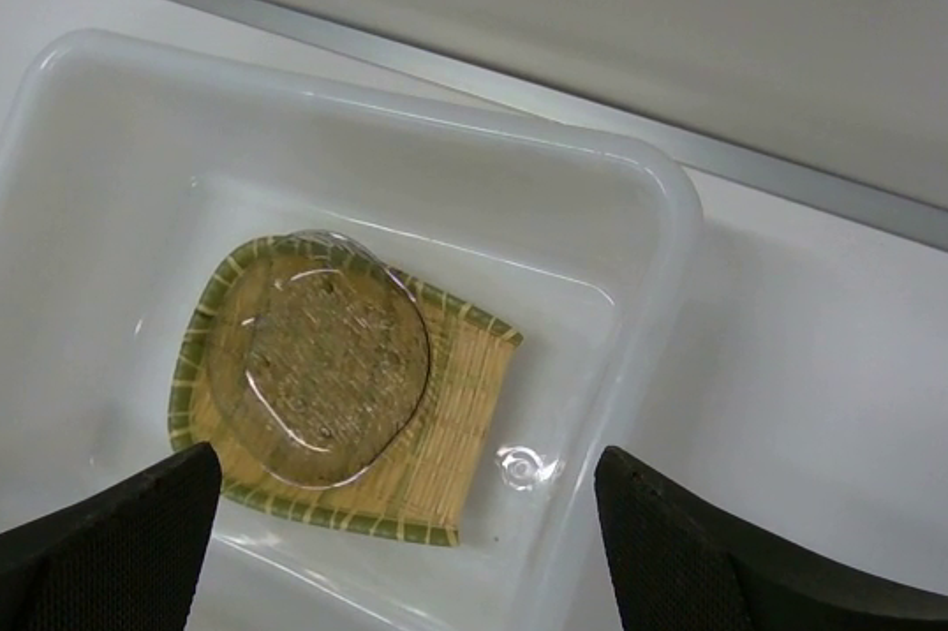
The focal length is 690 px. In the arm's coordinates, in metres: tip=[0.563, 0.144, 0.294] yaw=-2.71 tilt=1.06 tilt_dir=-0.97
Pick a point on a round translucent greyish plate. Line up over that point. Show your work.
Round translucent greyish plate: at (318, 351)
Spot straight below the gripper: (556, 474)
Offset right in the picture: about -0.139 m
Offset up in the picture: about 0.074 m
Picture right, in the arm's axes = (cos(yaw), sin(yaw)) = (cos(-2.71), sin(-2.71)) = (-0.908, -0.418)
Picture up, in the arm's axes = (-sin(yaw), cos(yaw)) = (0.418, -0.908)
Move = offset right * picture right + offset up * picture up = -0.139 * (-0.908, -0.418) + 0.074 * (0.418, -0.908) = (0.157, -0.009) m
New position = tip + move = (0.563, 0.144) + (0.157, -0.009) = (0.720, 0.135) m
Length of the move = sqrt(0.157^2 + (-0.009)^2) = 0.157 m
Lined up already (within 0.02 m)? 0.157 >= 0.02, so no
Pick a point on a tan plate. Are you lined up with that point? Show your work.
Tan plate: at (407, 497)
Spot straight below the gripper: (556, 474)
Offset right in the picture: about -0.083 m
Offset up in the picture: about -0.013 m
Picture right, in the arm's axes = (cos(yaw), sin(yaw)) = (cos(-2.71), sin(-2.71)) = (-0.908, -0.418)
Picture up, in the arm's axes = (-sin(yaw), cos(yaw)) = (0.418, -0.908)
Move = offset right * picture right + offset up * picture up = -0.083 * (-0.908, -0.418) + (-0.013) * (0.418, -0.908) = (0.070, 0.046) m
New position = tip + move = (0.563, 0.144) + (0.070, 0.046) = (0.633, 0.190) m
Length of the move = sqrt(0.070^2 + 0.046^2) = 0.084 m
Lined up (within 0.02 m)? 0.084 >= 0.02, so no
